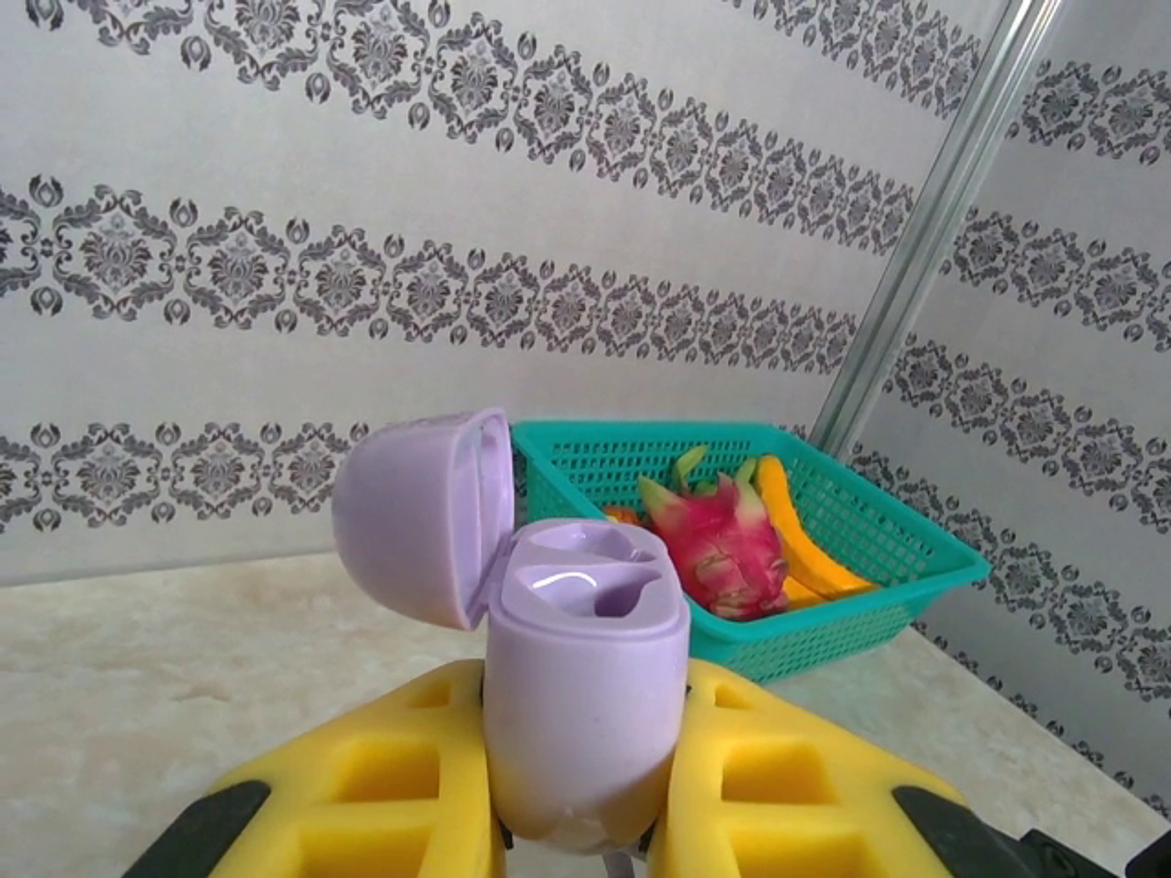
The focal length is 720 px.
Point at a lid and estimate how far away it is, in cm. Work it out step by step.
Location: (425, 511)
Edge pixels: (423, 419), (423, 621)
Apparent size = 621 − 419 = 202 px
Actual size ≈ 2.3 cm
Depth = focal length × actual size ÷ apparent size = 720 × 2.3 ÷ 202 = 8.2 cm
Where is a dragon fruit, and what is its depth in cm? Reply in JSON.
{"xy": [721, 538], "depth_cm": 53.5}
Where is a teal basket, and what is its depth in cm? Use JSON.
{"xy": [582, 465], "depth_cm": 62.0}
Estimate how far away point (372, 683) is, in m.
0.433
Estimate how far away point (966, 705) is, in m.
0.591
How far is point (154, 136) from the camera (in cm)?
35.9
